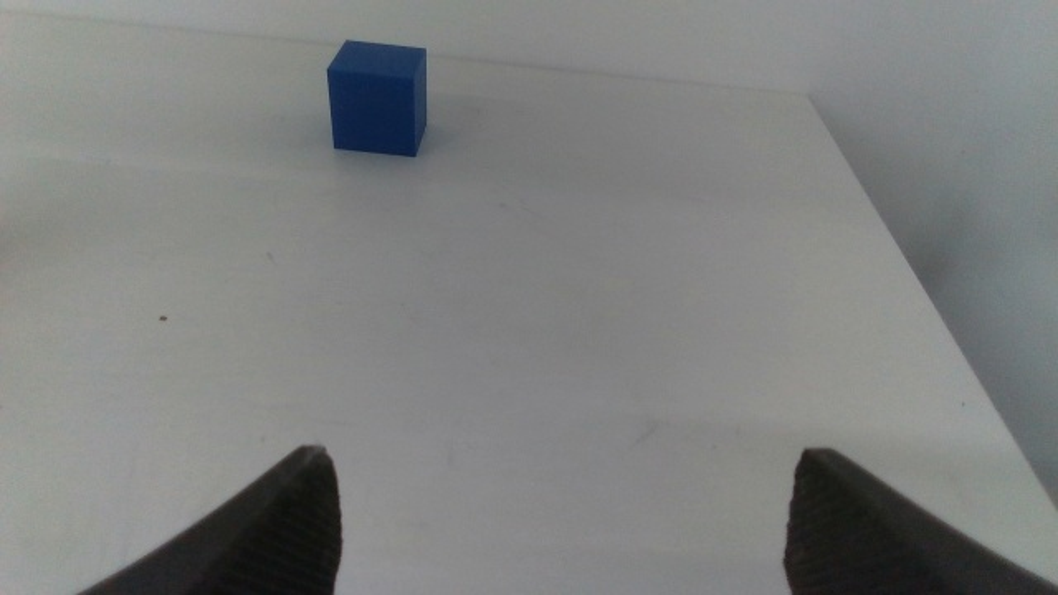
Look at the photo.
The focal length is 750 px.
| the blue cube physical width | 6 centimetres. |
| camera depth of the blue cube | 44 centimetres. |
